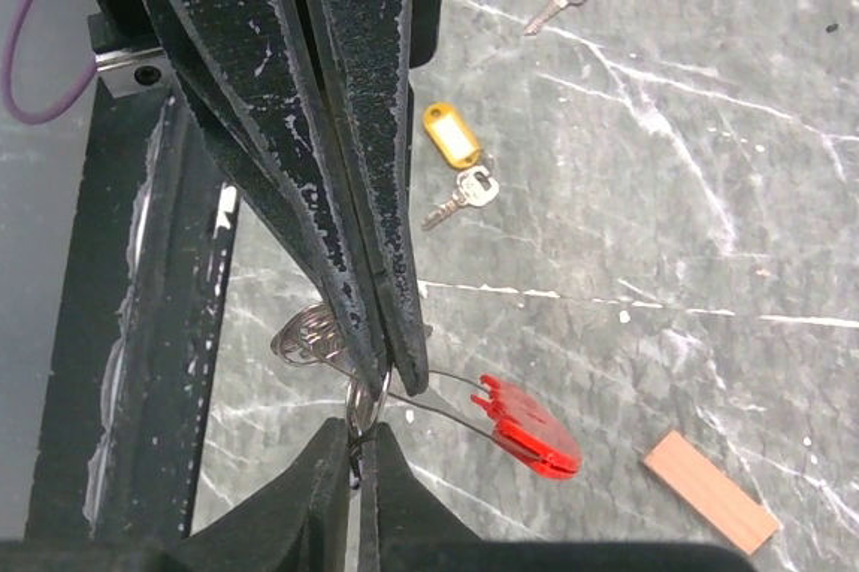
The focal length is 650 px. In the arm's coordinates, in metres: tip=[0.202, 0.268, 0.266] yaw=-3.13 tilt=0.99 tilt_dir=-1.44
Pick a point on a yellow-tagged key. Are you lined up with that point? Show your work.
Yellow-tagged key: pixel (456, 144)
Where the gripper would land if lowered straight down: (447, 432)
Offset right in the picture ≈ 0.008 m
Offset up in the picture ≈ 0.182 m
Picture right, in the arm's axes = (cos(yaw), sin(yaw)) = (cos(-3.13), sin(-3.13)) = (-1.000, -0.012)
Picture up, in the arm's axes = (-sin(yaw), cos(yaw)) = (0.012, -1.000)
Move = offset right * picture right + offset up * picture up = 0.008 * (-1.000, -0.012) + 0.182 * (0.012, -1.000) = (-0.006, -0.182) m
New position = tip + move = (0.202, 0.268) + (-0.006, -0.182) = (0.196, 0.086) m
Length of the move = sqrt((-0.006)^2 + (-0.182)^2) = 0.182 m
Lined up (within 0.02 m)? 0.182 >= 0.02, so no
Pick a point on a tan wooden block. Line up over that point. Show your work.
Tan wooden block: pixel (711, 490)
Where the gripper would land if lowered straight down: (447, 432)
Offset right in the picture ≈ 0.147 m
Offset up in the picture ≈ -0.033 m
Picture right, in the arm's axes = (cos(yaw), sin(yaw)) = (cos(-3.13), sin(-3.13)) = (-1.000, -0.012)
Picture up, in the arm's axes = (-sin(yaw), cos(yaw)) = (0.012, -1.000)
Move = offset right * picture right + offset up * picture up = 0.147 * (-1.000, -0.012) + (-0.033) * (0.012, -1.000) = (-0.147, 0.031) m
New position = tip + move = (0.202, 0.268) + (-0.147, 0.031) = (0.055, 0.299) m
Length of the move = sqrt((-0.147)^2 + 0.031^2) = 0.150 m
Lined up before the move (within 0.02 m)? 0.150 >= 0.02, so no
